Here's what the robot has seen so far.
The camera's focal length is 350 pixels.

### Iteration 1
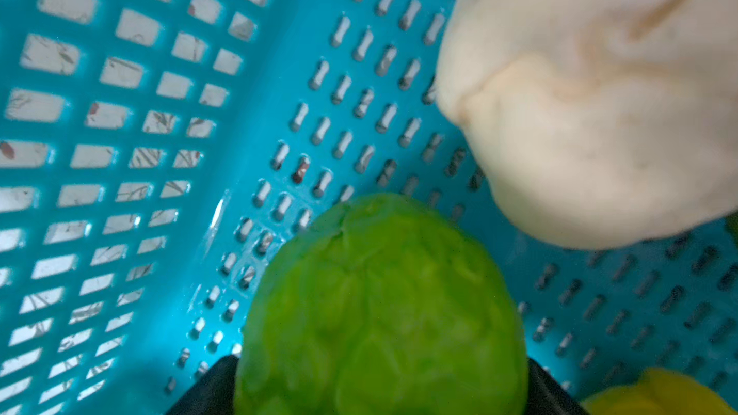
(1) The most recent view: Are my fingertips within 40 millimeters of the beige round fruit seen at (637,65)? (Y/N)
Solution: N

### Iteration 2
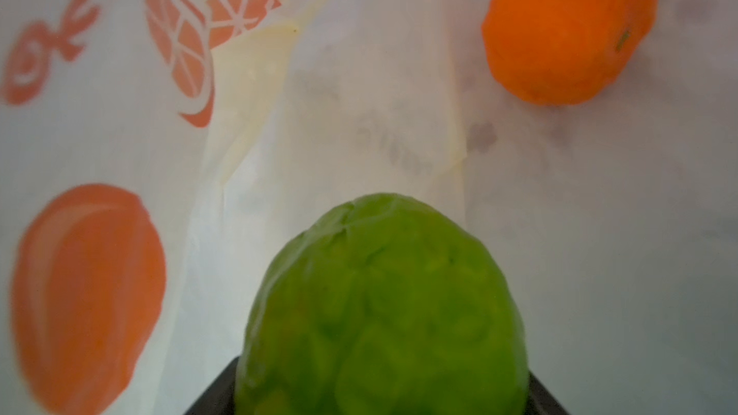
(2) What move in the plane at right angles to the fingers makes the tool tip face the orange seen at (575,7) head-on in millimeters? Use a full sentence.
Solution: To line the gripper up with the orange seen at (575,7), it should move 74 millimeters right and 84 millimeters up.
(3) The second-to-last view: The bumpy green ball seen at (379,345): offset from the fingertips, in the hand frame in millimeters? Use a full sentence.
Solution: I can touch the bumpy green ball seen at (379,345) with my fingertips by moving 1 millimeter right, 29 millimeters up and 14 millimeters back.

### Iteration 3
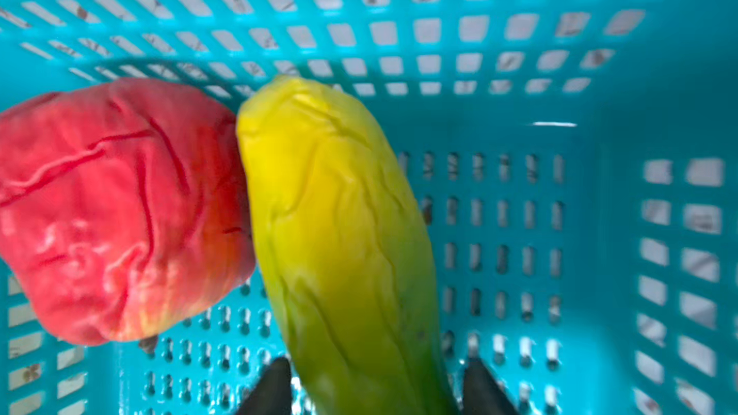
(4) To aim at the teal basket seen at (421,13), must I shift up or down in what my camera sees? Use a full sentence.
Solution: In the wrist camera frame, the gripper points at the teal basket seen at (421,13) by going up.
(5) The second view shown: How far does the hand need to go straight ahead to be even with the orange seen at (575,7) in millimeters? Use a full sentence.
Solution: Counting only the direction the gripper points, the orange seen at (575,7) is ahead of the jaw tips by 77 millimeters.
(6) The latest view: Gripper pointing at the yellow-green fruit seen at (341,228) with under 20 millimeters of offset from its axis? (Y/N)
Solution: N
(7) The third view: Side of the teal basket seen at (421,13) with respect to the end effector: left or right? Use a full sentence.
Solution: With the gripper as reference, the teal basket seen at (421,13) sits to the right.
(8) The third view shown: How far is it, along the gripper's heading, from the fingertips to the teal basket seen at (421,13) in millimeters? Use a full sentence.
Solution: The forward distance from the fingertips along the approach axis to the teal basket seen at (421,13) is 26 millimeters.
